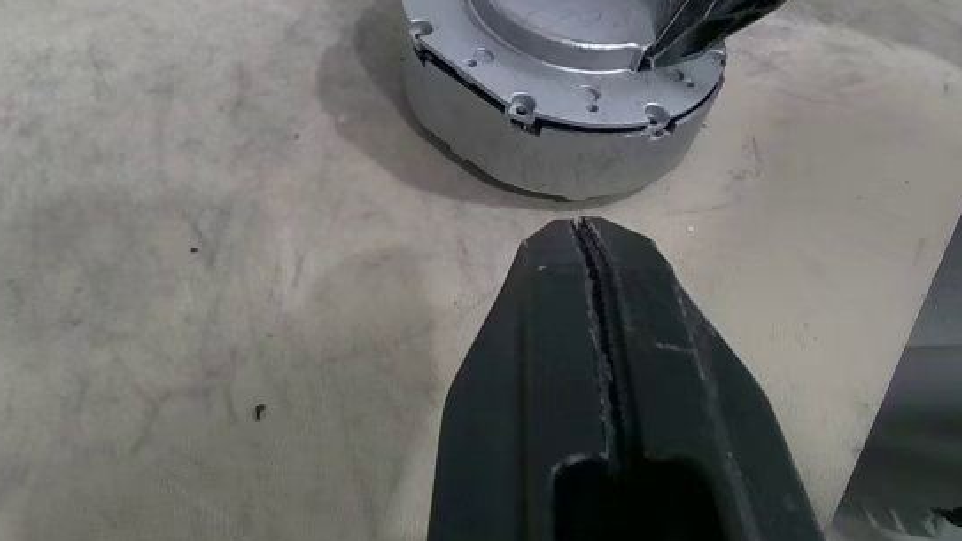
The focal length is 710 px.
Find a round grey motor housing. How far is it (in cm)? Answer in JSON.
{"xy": [535, 16], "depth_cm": 18.2}
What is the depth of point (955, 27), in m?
0.29
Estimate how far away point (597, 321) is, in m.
0.07
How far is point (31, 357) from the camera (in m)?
0.15
